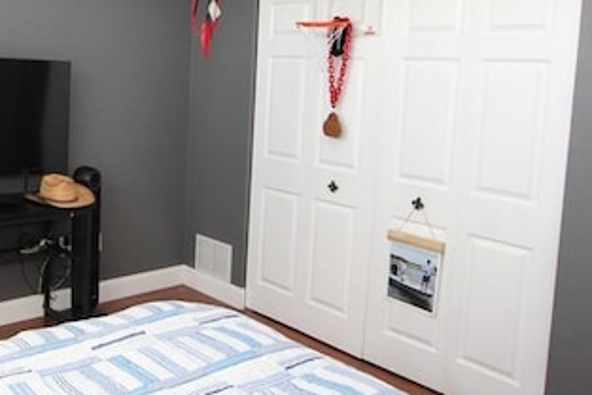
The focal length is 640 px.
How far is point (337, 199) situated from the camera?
346 centimetres

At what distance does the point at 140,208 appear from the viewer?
3967mm

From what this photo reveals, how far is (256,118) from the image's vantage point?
12.3ft

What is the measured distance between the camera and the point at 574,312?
2721mm

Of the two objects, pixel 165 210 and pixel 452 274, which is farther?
pixel 165 210

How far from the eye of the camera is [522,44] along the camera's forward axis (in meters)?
2.72

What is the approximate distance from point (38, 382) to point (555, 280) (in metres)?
2.03

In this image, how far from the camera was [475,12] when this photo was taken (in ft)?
9.29

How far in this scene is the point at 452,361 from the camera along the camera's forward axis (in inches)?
123

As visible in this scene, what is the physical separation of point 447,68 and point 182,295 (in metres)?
2.20

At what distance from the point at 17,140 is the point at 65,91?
0.37m

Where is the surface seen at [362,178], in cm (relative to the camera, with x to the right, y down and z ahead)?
(32, -11, 333)

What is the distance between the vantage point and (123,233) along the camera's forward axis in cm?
391

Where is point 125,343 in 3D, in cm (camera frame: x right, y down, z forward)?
(-51, 43, 189)

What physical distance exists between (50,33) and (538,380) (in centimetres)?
286

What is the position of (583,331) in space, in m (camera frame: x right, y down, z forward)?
(1.07, 0.49, 2.71)

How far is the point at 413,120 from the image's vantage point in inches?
122

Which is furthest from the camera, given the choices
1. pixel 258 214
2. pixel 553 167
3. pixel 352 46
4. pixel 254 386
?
pixel 258 214

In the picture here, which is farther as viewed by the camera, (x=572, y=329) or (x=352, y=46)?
(x=352, y=46)

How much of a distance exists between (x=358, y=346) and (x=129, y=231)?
1525 mm

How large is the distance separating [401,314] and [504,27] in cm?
142

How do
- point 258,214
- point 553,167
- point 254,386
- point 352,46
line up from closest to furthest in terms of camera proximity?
point 254,386 → point 553,167 → point 352,46 → point 258,214
